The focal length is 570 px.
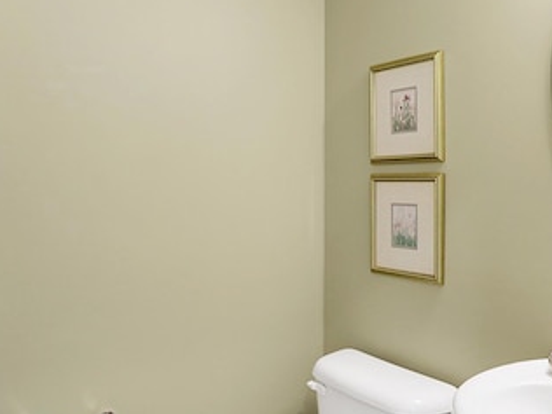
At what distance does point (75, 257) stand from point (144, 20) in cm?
76

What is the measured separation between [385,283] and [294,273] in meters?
0.36

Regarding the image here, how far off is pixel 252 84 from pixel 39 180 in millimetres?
788

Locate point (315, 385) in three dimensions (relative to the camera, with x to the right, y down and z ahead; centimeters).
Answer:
(13, 57, 184)

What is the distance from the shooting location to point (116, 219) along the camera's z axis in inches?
68.9

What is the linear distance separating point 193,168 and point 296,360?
2.72ft

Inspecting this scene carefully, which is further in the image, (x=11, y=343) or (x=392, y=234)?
(x=392, y=234)

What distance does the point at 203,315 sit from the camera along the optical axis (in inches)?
76.0

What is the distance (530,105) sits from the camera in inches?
59.2

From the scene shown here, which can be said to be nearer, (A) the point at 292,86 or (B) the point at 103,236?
(B) the point at 103,236

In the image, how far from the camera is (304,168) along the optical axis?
2.16m

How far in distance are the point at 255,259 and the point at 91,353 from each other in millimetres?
620

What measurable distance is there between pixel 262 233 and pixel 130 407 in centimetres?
71

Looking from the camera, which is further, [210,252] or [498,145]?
[210,252]

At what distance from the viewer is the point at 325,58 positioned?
218 centimetres

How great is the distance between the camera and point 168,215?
185 cm

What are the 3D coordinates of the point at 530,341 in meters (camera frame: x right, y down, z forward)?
(0.68, 0.36, 1.52)

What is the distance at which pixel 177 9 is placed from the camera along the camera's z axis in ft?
6.04

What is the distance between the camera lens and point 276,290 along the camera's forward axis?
2096 millimetres

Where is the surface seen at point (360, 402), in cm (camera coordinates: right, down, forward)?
(25, 58, 169)

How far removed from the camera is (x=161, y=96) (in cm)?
183
